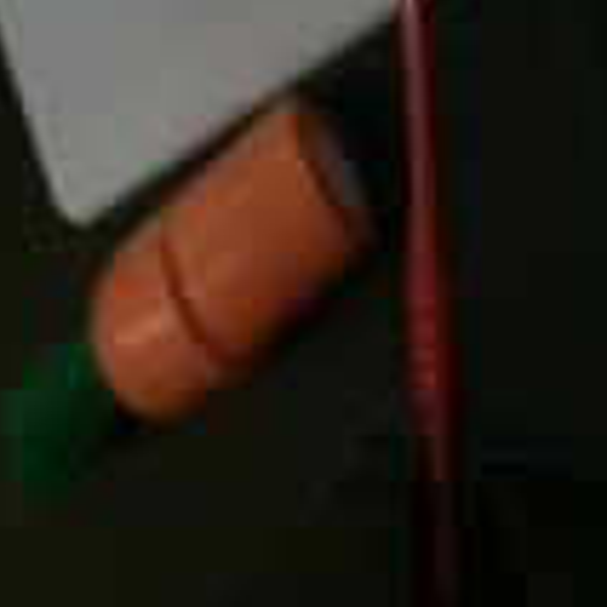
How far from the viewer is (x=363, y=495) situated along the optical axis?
0.11 m

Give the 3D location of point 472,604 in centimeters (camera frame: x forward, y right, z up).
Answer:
(11.5, 2.2, -3.0)

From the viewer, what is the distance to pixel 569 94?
0.20 m

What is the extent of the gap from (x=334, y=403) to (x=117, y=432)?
6.0cm

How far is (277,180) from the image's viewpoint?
0.632 feet

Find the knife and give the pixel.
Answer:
(432, 312)

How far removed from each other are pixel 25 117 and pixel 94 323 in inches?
2.64

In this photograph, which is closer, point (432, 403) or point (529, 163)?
point (432, 403)

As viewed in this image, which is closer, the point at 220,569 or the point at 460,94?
the point at 460,94

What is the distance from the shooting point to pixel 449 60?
0.692 ft

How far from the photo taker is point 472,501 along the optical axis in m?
0.11

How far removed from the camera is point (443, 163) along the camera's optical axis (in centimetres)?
21.5

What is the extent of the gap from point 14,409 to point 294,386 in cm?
7.1

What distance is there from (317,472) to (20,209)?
106 mm

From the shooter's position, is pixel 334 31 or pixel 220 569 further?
pixel 220 569

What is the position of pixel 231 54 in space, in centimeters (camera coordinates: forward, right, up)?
(23.5, -1.8, 4.8)

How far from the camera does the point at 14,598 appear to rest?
29.4 cm

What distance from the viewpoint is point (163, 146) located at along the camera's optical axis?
0.25 m
